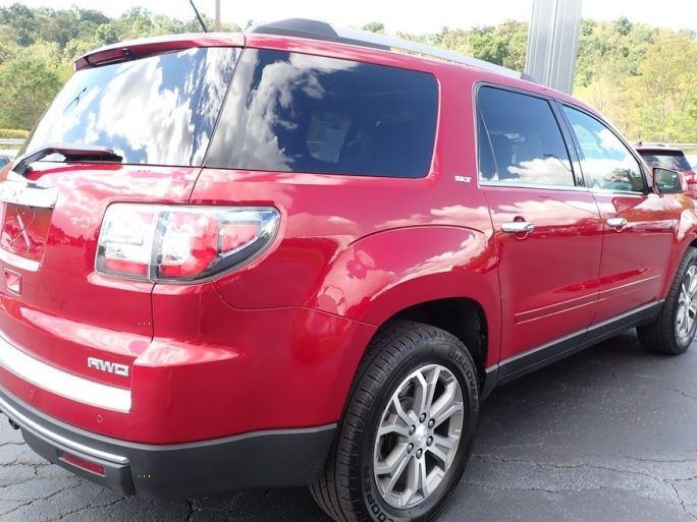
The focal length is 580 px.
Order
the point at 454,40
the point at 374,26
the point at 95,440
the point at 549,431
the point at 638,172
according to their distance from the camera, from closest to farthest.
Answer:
the point at 95,440 < the point at 549,431 < the point at 638,172 < the point at 374,26 < the point at 454,40

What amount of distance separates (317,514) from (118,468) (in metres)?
1.00

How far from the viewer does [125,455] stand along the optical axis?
164 centimetres

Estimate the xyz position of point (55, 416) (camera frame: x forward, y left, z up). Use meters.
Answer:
(1.79, 0.91, -0.49)

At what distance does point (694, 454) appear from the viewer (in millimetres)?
2919

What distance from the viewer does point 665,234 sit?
396 cm

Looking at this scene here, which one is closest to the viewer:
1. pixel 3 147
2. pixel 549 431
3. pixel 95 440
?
pixel 95 440

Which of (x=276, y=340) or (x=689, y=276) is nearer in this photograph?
(x=276, y=340)

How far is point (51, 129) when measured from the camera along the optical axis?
2291 millimetres

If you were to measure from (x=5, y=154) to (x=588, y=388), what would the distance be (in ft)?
37.1

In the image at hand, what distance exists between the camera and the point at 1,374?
6.64 ft

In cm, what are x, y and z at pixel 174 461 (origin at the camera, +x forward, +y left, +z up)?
(163, 49, -57)

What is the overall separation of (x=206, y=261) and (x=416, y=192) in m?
0.88

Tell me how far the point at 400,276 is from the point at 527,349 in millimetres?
1156

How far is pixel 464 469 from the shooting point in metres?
2.46

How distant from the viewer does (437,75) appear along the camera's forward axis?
2.42 metres

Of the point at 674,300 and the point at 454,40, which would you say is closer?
the point at 674,300

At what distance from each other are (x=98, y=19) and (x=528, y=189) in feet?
101

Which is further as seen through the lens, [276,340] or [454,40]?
[454,40]

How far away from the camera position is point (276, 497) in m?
2.48

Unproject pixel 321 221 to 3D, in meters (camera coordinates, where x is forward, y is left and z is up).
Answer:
(1.81, 0.08, 0.12)

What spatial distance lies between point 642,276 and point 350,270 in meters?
2.68

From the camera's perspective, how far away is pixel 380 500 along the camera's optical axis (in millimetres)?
2070
